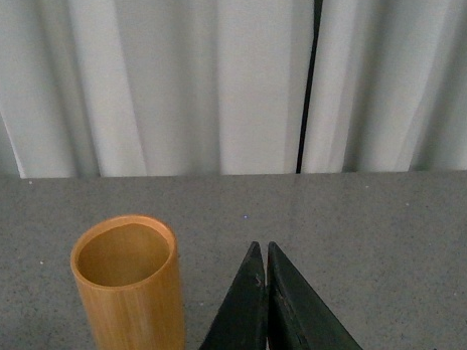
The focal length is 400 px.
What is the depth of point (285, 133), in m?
0.59
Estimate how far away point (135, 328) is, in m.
0.30
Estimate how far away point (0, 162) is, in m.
0.67
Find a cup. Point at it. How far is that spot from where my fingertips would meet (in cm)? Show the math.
Where the fingertips would meet: pixel (251, 252), depth: about 10.0 cm
Cup: pixel (124, 263), depth: about 35.1 cm
Ahead = object depth - fingertip depth = 35.1 - 10.0 = 25.1 cm
Right of the fingertips: about -9.2 cm
Down from the fingertips: about 6.5 cm
Straight-line distance = sqrt(ahead^2 + right^2 + down^2) = sqrt(25.1^2 + (-9.2)^2 + 6.5^2) = 27.5 cm
